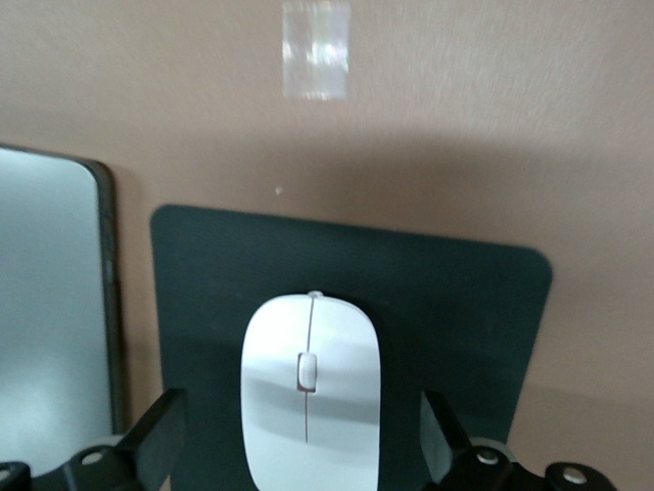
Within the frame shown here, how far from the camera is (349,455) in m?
0.167

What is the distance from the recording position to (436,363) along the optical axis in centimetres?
16.4

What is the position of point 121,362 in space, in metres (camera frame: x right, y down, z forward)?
(-0.104, 0.056, 0.195)

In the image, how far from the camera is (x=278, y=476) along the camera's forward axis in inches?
6.90

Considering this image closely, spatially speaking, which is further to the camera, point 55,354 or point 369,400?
point 55,354

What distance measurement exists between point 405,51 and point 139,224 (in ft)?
0.421

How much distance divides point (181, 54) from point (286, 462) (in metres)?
0.172

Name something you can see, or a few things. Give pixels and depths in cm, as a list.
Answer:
- black mat (460,306): 15.5 cm
- mouse (310,395): 16.1 cm

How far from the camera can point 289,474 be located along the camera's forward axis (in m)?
0.174

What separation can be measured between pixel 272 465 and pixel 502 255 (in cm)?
13.2

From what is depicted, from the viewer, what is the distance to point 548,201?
0.139 meters

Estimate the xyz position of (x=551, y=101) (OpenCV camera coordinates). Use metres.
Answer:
(0.073, -0.049, 0.129)

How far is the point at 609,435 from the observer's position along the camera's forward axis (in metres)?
0.160

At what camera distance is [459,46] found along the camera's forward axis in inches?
5.10

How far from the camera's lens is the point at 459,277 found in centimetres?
15.2

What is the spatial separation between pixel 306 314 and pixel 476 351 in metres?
0.070

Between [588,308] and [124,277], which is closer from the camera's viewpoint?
[588,308]
